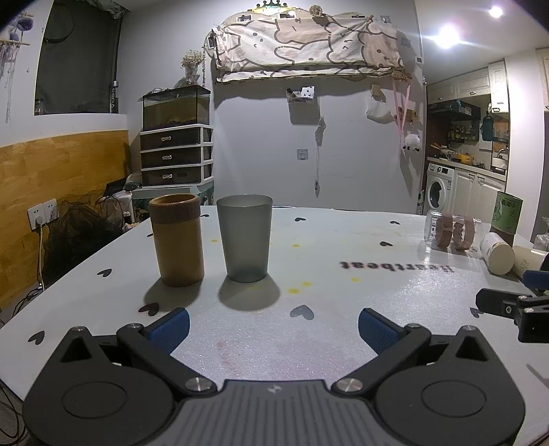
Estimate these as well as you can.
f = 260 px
In the real world, how wide is the frosted grey cup @ (244, 215)?

Probably around 6.4 cm.

Tell me the distance from the viewpoint to the tan cup @ (174, 214).

The tan cup @ (174, 214) sits about 30.4 cm away.

How long is it, the frosted grey cup @ (244, 215)?

12.5 cm.

depth from camera for the frosted grey cup @ (244, 215)

31.5 cm from the camera.

So how far is the frosted grey cup @ (244, 215) from the tan cup @ (174, 214)?

The distance is about 9.0 cm.

